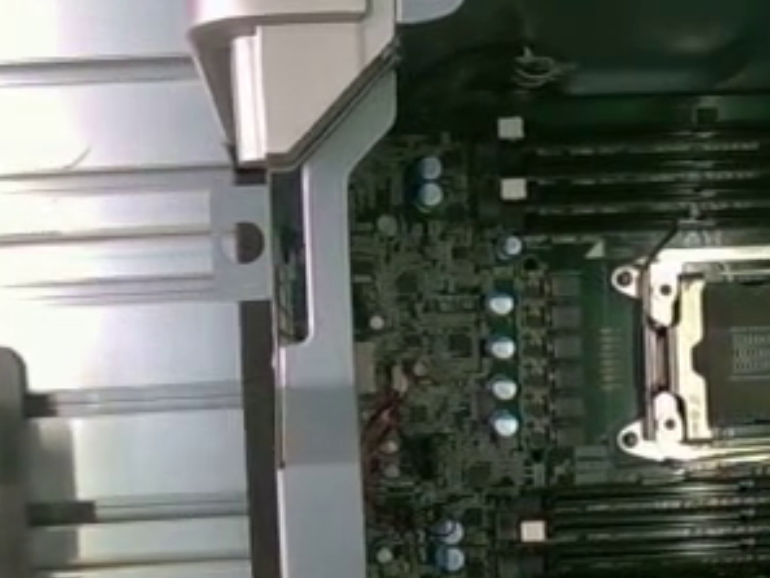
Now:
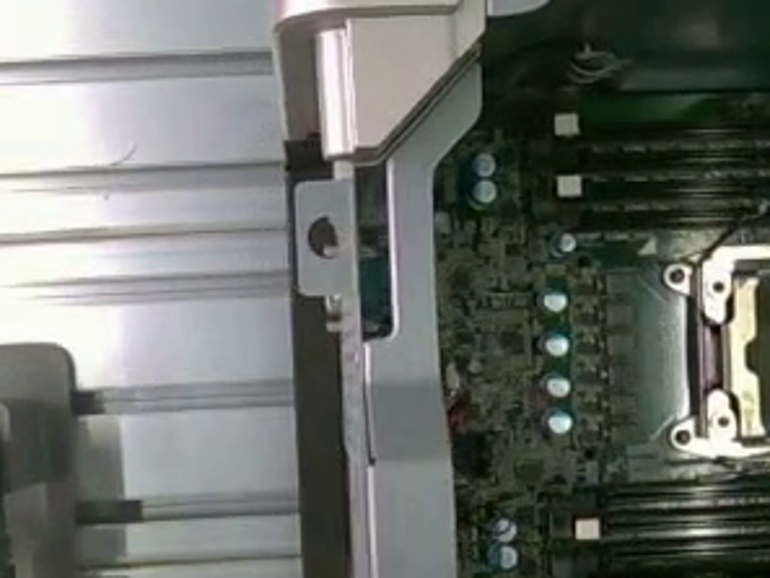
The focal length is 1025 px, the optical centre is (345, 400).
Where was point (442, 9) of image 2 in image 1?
[350, 16]
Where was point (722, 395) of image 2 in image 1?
[668, 397]
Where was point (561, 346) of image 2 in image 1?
[507, 348]
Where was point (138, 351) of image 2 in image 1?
[91, 353]
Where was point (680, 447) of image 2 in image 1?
[627, 449]
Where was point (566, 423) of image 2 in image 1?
[512, 426]
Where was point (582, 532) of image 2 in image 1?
[527, 534]
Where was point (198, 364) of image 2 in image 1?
[149, 366]
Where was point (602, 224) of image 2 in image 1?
[548, 227]
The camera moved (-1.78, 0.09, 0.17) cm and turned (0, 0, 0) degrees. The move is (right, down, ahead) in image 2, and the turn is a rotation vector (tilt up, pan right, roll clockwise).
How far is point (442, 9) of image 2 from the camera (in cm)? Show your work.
Match in image 1: (350, 16)
Lens distortion: small
Corrected for the turn = (350, 16) rotated by (0, 0, 0) degrees = (350, 16)
Parallax in x = 350 - 442 = -92 px
Pixels from centre = 350 - 345 = 5 px
Depth = (focal length · move right - pixels from centre · move ahead) / parallax = (1025 · (-1.78) - 5 · 0.17) / (-92) = (-1824.5 - 0.85) / (-92) = -1825.35 / (-92) = 19.8 cm
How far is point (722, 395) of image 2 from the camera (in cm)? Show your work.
Match in image 1: (668, 397)
Lens distortion: small
Corrected for the turn = (668, 397) rotated by (0, 0, 0) degrees = (668, 397)
Parallax in x = 668 - 722 = -54 px
Pixels from centre = 668 - 345 = 323 px
Depth = (focal length · move right - pixels from centre · move ahead) / parallax = (1025 · (-1.78) - 323 · 0.17) / (-54) = (-1824.5 - 54.91) / (-54) = -1879.41 / (-54) = 34.8 cm
